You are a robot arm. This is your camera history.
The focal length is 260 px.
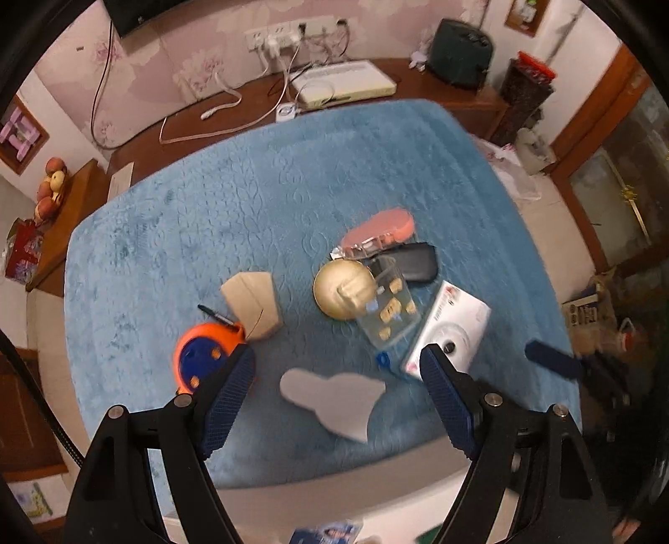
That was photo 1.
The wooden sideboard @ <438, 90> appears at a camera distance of 29.3in.
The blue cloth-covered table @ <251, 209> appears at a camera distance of 10.0in.
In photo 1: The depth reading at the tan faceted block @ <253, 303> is 8.1in.
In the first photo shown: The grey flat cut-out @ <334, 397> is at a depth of 7.5in.
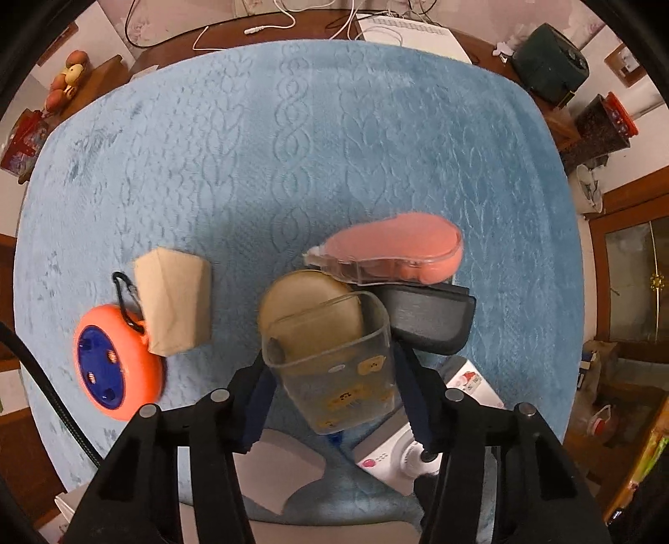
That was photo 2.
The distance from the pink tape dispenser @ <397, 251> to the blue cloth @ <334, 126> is 3.9in.
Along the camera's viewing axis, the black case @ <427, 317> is 4.8in out.
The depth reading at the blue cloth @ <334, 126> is 5.9in.
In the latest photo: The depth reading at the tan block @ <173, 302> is 4.5in.
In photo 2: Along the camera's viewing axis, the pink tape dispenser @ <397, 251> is 4.6in out.
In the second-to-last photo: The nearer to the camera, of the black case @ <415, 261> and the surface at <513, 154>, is the black case @ <415, 261>.
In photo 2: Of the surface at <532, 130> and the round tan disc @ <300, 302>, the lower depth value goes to the round tan disc @ <300, 302>.
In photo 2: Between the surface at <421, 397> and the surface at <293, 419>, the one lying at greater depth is the surface at <293, 419>.
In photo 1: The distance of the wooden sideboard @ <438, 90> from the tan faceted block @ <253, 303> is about 41.3in.
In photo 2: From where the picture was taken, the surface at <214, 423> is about 2.4in away.
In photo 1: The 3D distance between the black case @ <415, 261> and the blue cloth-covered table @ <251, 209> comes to 6.8in.
